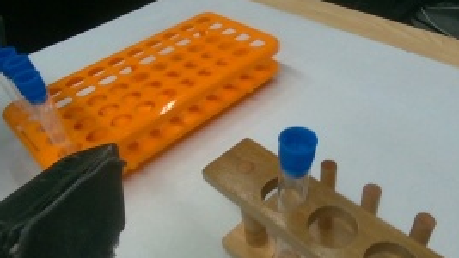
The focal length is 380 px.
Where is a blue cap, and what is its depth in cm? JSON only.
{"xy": [298, 138], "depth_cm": 16.1}
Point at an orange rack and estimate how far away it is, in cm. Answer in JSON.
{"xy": [148, 93], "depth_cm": 33.1}
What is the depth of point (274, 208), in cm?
18.1
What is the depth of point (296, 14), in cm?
57.2
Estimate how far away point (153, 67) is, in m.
0.37
